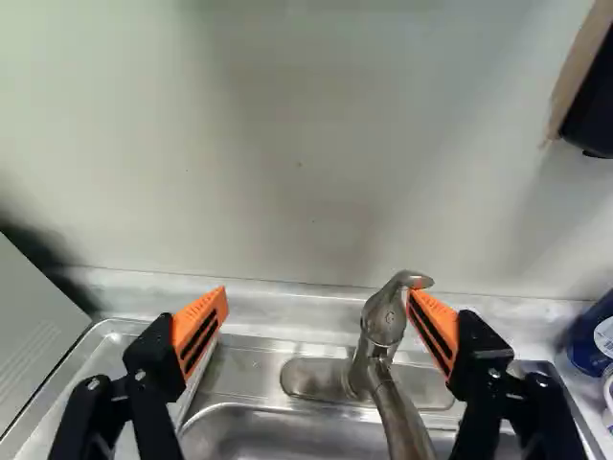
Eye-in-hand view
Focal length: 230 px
Which is closer to where the photo was taken from, pixel 307,269 or pixel 453,34? pixel 453,34
Compute the norm of the vector from pixel 174,233 to pixel 557,302. 56.5cm
Range to pixel 174,233? 31.6cm
I need to know which is nearer the camera, pixel 475,85 or pixel 557,302. pixel 475,85
